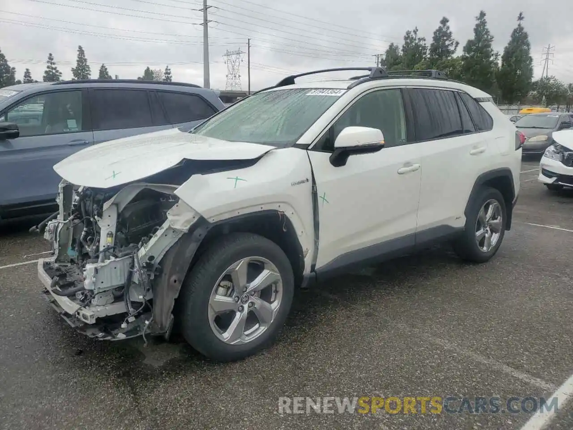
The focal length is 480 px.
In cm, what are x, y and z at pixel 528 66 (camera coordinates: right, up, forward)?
(2622, 1608, 5203)

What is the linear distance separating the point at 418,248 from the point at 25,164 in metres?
4.50

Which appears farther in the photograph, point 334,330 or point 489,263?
point 489,263

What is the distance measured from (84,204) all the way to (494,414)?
108 inches

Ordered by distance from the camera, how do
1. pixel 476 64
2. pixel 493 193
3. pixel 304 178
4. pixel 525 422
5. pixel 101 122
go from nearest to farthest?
1. pixel 525 422
2. pixel 304 178
3. pixel 493 193
4. pixel 101 122
5. pixel 476 64

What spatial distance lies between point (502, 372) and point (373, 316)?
1.04 meters

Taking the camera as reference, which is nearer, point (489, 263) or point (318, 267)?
point (318, 267)

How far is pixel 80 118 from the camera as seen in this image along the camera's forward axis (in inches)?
240

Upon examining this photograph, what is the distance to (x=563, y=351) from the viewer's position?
3.26m

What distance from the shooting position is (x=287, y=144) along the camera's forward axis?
10.9 feet

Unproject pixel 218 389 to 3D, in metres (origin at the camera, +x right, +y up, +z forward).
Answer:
(-0.39, -1.00, 2.76)

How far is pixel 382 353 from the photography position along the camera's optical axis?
319 cm

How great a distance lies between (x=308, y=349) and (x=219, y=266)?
93 cm

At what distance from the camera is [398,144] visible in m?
3.89

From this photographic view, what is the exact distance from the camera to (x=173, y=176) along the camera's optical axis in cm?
284

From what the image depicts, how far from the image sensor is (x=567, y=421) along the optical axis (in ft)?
8.36

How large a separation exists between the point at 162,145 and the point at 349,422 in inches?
82.8

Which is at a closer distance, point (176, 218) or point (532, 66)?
point (176, 218)

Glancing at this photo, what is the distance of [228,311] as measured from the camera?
293 cm

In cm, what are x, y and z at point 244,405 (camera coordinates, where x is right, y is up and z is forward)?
(-23, -104, 263)

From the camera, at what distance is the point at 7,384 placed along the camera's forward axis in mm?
2775

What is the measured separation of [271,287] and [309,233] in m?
0.44

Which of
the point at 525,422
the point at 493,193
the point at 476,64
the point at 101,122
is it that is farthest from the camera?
the point at 476,64
